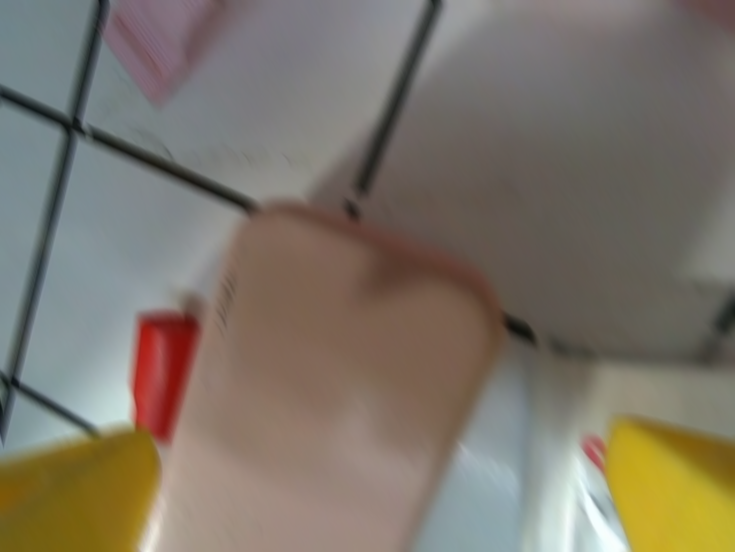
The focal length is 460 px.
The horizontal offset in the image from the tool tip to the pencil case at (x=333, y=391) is 0.010 meters left.
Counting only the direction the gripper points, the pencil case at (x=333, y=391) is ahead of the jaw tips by 0.017 meters.
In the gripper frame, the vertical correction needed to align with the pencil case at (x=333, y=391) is 0.001 meters up.
